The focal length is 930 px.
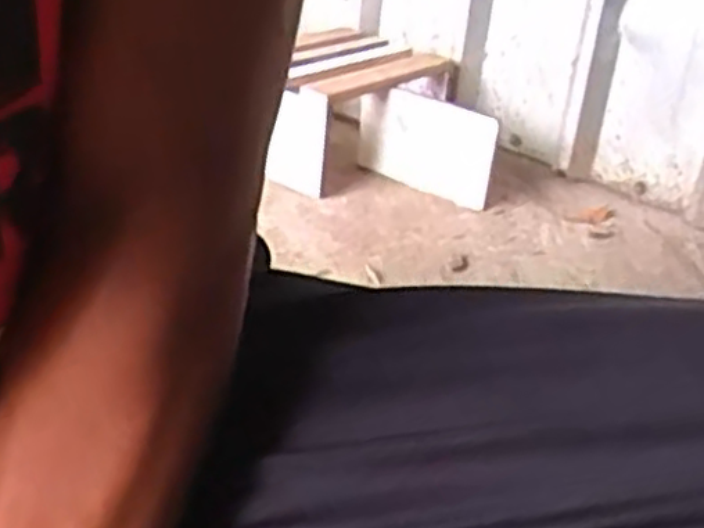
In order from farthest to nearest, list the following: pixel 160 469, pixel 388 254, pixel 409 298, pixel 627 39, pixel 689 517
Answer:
pixel 627 39
pixel 388 254
pixel 409 298
pixel 160 469
pixel 689 517

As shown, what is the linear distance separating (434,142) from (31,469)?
1.207m

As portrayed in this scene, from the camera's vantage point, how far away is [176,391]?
0.292 metres

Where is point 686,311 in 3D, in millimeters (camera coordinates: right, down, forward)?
(111, 16, 310)

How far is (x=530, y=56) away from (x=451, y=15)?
0.530 ft

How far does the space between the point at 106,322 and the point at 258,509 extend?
95 millimetres

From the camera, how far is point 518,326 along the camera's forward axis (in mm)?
326

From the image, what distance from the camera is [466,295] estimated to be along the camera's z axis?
1.113 feet

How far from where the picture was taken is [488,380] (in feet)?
1.037

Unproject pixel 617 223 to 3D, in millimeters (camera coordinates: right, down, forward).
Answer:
(411, -62, 1444)

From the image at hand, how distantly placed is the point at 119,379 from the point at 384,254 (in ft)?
3.374

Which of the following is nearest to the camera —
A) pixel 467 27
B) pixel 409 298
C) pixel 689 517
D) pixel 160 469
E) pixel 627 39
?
pixel 689 517

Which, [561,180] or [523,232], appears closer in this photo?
[523,232]

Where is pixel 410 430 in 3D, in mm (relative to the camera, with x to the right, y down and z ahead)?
(20, 56, 317)

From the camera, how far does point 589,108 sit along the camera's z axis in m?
1.528

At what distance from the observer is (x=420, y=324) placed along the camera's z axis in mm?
340

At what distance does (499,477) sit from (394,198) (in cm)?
115.8

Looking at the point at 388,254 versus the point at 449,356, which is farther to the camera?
the point at 388,254

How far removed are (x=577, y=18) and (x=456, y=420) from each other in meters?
1.296

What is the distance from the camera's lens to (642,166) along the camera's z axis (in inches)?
58.63

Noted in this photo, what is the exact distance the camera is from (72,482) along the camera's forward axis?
0.964ft

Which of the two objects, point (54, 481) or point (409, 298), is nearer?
point (54, 481)

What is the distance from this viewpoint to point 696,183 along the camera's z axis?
1442 mm
